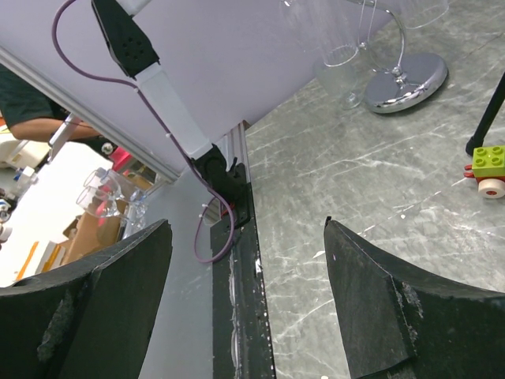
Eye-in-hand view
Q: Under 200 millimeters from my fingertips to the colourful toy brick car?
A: nope
